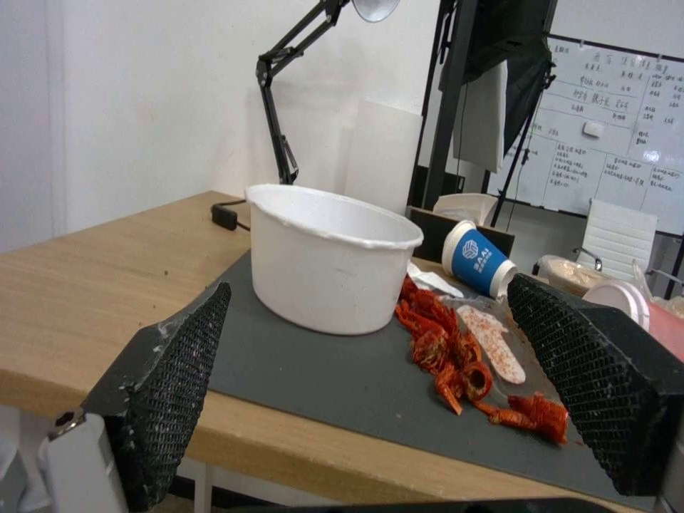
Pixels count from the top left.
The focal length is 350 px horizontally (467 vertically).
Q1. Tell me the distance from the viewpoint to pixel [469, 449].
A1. ~26.7 cm

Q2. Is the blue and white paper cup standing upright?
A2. No, it's tipped over.

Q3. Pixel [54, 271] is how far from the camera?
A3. ~35.7 cm

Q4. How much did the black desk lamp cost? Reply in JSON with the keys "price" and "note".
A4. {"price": null, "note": "The photo can't show what the lamp cost."}

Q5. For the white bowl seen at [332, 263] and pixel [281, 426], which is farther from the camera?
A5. The white bowl seen at [332, 263]

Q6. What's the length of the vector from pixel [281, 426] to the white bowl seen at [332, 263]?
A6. ~13.0 cm

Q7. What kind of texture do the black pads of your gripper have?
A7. A fine mesh-like grid

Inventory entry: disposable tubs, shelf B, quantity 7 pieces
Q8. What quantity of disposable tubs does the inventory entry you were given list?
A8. The entry lists 7 pieces.

